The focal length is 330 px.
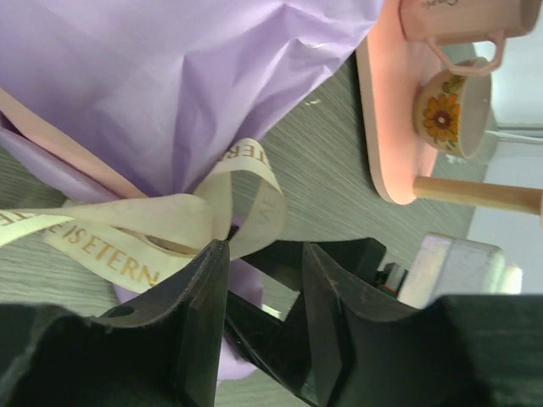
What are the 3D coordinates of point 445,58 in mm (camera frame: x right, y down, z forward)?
(173, -146, 329)

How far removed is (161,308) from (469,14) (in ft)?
1.181

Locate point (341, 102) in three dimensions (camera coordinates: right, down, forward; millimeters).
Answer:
(74, -110, 354)

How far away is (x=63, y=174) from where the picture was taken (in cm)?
16.4

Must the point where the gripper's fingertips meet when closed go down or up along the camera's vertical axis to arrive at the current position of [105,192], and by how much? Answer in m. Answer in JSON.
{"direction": "up", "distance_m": 0.025}

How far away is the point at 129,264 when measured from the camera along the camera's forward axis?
0.178 m

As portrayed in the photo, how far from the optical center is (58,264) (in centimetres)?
19.2

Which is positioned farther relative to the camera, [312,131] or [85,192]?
[312,131]

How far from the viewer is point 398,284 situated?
0.161 m

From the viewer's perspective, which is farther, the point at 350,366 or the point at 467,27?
the point at 467,27

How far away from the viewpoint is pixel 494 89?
29.50 inches

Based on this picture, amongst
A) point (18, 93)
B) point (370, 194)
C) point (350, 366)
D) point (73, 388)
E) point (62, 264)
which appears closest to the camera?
point (73, 388)

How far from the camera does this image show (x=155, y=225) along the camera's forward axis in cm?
16.9

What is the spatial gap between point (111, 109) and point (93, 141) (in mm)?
20

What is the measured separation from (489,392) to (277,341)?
0.452ft

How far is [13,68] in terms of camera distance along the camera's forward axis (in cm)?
15.7

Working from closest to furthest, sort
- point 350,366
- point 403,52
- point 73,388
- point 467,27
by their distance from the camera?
1. point 73,388
2. point 350,366
3. point 467,27
4. point 403,52

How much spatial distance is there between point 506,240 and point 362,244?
0.819m

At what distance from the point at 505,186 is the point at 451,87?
13.3cm

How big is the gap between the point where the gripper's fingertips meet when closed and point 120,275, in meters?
0.085

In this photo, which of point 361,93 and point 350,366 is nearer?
point 350,366

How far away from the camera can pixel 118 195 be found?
0.179 m

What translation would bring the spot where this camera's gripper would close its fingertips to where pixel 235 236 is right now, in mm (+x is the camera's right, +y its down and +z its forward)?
(-19, 1, 55)

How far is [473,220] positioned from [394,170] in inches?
22.35

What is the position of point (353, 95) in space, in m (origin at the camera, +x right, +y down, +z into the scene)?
(0.089, -0.121, 0.366)

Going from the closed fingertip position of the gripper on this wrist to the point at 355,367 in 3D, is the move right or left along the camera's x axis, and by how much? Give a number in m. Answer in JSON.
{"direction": "right", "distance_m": 0.019}

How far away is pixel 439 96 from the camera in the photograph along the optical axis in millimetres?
366
